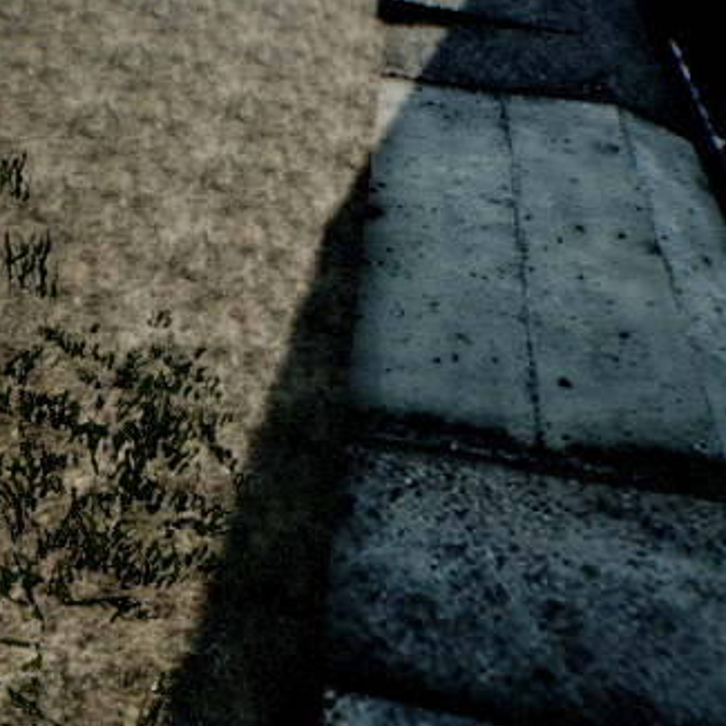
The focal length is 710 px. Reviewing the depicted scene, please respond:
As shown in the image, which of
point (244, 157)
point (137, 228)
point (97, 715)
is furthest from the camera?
point (244, 157)

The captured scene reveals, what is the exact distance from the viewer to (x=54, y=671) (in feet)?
8.96

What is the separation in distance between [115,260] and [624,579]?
3419 mm

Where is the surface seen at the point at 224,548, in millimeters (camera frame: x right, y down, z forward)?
(-702, 938, 3477)

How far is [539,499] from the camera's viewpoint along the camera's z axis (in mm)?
4256

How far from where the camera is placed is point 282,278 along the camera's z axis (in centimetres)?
497

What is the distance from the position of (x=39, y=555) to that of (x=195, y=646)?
83 centimetres

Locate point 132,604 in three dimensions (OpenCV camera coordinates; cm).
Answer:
(-97, 103, 284)

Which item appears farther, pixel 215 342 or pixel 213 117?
pixel 213 117

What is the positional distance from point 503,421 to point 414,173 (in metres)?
2.68

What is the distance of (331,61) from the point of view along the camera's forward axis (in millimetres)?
7286

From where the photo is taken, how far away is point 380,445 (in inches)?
170

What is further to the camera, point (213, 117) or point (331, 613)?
point (213, 117)

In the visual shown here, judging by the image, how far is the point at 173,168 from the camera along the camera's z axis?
5166 millimetres

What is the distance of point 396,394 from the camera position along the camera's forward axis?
15.2 ft

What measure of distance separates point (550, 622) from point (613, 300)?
266 centimetres

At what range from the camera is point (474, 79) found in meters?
7.72

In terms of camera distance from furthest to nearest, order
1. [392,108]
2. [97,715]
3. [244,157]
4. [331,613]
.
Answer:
[392,108] > [244,157] > [331,613] > [97,715]

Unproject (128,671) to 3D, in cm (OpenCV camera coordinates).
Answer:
(-101, 134, 288)

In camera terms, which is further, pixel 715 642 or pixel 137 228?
pixel 137 228

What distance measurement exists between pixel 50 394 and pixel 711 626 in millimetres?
3572

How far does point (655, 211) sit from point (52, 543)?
5.49m

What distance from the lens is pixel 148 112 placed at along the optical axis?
215 inches
